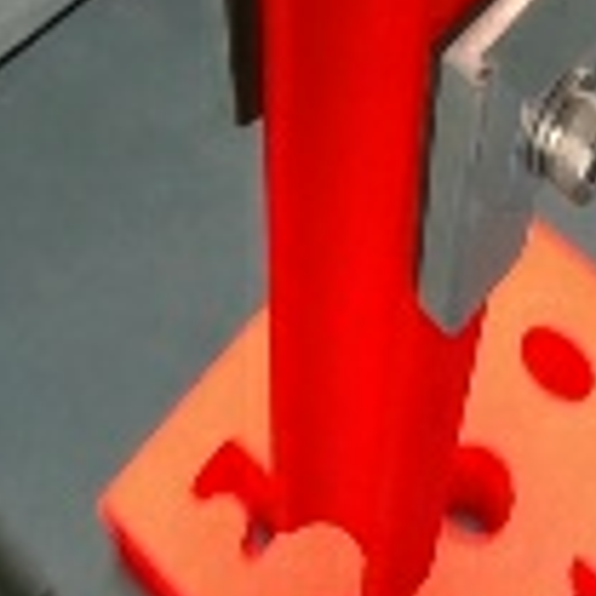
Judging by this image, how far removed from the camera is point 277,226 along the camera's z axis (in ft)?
0.567

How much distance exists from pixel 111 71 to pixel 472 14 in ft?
1.630

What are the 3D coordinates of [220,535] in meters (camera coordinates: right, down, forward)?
(-0.033, 0.077, 0.383)

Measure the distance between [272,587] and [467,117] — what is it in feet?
0.921

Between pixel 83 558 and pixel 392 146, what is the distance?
32.8 cm

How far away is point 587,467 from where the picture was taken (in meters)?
0.395

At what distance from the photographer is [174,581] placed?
14.75 inches

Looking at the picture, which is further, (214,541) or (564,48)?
(214,541)

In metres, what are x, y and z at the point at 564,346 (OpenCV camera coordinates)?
(0.129, 0.018, 0.429)

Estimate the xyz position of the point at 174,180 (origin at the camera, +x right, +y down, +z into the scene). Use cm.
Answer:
(-7.4, -5.3, 54.4)

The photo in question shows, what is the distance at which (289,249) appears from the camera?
6.86 inches

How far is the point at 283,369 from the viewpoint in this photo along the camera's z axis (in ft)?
0.633

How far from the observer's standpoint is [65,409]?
47.3 centimetres

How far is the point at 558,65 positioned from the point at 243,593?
286mm

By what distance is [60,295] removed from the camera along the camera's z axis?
1.664 ft

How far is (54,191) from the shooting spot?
1.777 ft

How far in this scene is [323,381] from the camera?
0.189 meters

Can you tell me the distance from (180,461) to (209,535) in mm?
31

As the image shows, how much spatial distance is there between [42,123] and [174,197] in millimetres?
99
